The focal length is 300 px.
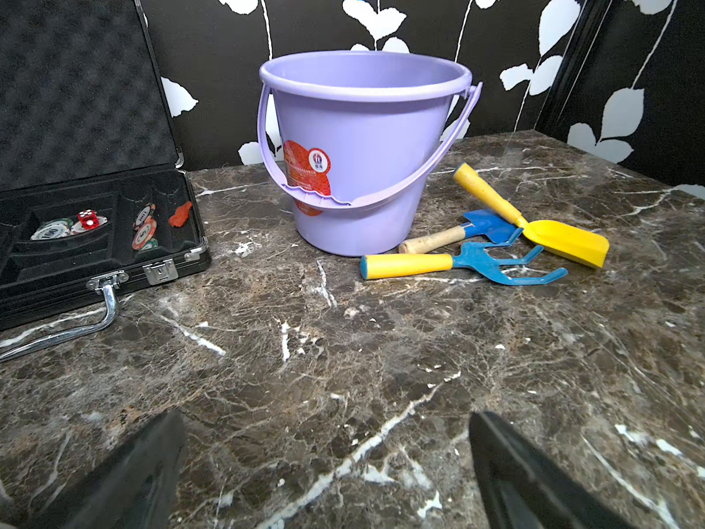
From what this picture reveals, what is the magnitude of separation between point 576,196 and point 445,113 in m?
0.36

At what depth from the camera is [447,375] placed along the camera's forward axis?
258 millimetres

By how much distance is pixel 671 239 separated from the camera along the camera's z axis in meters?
0.43

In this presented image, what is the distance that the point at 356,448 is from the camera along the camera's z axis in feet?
0.69

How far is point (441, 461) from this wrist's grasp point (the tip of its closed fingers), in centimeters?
15.4

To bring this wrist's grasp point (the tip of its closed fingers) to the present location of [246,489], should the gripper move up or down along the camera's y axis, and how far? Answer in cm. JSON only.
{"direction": "down", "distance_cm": 8.6}

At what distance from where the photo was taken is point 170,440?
0.272 ft

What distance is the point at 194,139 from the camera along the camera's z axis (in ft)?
1.66

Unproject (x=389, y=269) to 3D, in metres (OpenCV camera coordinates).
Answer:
(0.037, 0.005, 0.326)

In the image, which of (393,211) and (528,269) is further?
(528,269)

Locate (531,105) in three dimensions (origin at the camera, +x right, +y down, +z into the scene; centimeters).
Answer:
(42.9, -36.4, 75.7)

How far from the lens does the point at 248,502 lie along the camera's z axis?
0.597 feet

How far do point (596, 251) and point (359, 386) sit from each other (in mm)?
327

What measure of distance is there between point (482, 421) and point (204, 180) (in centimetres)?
52.0

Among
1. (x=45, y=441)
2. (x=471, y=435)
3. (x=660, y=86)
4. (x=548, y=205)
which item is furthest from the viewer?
(x=660, y=86)

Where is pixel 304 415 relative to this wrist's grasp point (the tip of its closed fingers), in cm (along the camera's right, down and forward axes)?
(-2.8, 5.8, 12.6)

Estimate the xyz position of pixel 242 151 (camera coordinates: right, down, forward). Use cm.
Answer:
(-21.5, -20.5, 55.2)

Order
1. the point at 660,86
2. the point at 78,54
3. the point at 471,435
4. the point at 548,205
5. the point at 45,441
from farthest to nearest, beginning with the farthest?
the point at 660,86
the point at 548,205
the point at 78,54
the point at 45,441
the point at 471,435

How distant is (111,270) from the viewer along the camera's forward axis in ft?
0.87

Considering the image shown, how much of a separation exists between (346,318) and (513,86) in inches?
27.70

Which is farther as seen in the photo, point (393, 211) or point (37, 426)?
point (393, 211)

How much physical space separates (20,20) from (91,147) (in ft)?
0.45

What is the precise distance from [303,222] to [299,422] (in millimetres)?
204

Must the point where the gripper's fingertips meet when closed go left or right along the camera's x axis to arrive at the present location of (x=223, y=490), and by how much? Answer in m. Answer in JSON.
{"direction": "left", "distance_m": 0.073}

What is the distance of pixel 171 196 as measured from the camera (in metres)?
0.42

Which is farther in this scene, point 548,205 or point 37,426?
point 548,205

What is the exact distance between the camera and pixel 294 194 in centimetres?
29.9
